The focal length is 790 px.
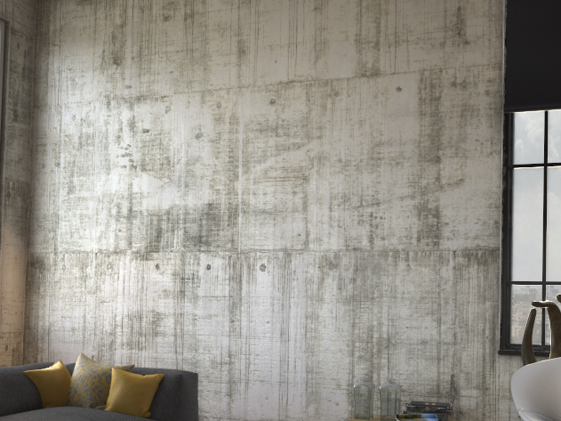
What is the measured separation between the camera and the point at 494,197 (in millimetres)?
6989

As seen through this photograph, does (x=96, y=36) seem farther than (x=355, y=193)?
Yes

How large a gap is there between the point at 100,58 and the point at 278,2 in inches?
84.1

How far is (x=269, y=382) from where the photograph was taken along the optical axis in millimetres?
7563

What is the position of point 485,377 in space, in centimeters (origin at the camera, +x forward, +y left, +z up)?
(680, -180, -146)

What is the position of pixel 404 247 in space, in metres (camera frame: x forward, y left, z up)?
(7.24, -1.15, -0.34)

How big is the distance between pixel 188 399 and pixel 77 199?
159 inches

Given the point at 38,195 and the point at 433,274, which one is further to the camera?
the point at 38,195

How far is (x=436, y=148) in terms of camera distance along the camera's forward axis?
23.8 feet

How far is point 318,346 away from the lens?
7.42 metres

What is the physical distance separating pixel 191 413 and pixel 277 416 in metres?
2.37

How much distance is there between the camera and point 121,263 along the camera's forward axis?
8382mm

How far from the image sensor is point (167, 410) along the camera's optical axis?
203 inches

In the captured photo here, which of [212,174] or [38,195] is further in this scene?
[38,195]

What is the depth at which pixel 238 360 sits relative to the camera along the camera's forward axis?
7.72 metres

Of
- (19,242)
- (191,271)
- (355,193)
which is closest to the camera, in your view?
(355,193)

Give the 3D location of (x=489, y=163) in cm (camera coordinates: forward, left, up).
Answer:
(705, -186, 41)

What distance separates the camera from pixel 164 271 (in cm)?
818

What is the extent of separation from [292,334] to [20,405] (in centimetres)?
312

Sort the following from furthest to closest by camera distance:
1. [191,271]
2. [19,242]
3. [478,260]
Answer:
[19,242] > [191,271] > [478,260]

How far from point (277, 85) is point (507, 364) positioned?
136 inches

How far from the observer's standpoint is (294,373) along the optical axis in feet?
24.5

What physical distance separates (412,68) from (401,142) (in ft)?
2.29
